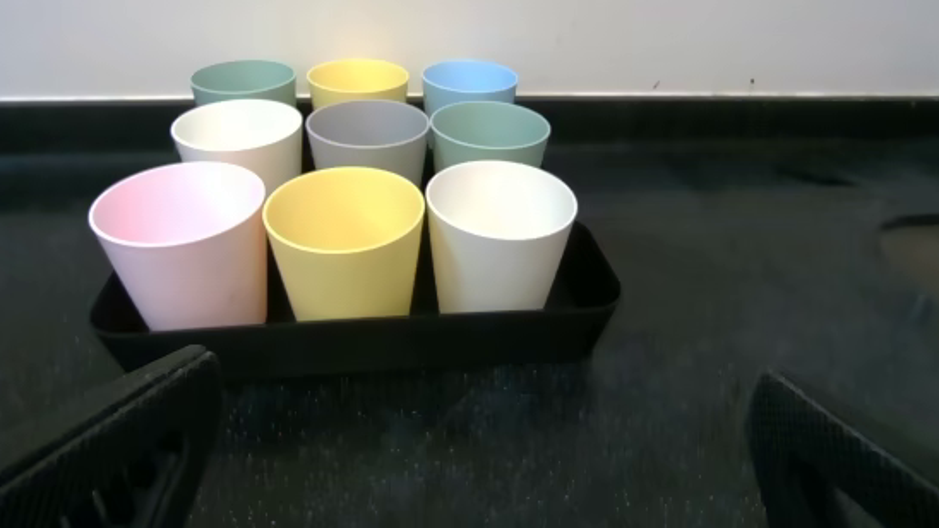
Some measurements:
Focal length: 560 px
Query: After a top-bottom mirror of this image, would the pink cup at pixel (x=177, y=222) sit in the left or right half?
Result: Left.
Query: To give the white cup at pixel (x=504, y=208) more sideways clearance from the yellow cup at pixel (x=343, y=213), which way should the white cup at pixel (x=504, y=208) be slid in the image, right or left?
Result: Right.
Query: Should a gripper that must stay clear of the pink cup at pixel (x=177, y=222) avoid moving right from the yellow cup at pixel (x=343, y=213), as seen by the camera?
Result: No.
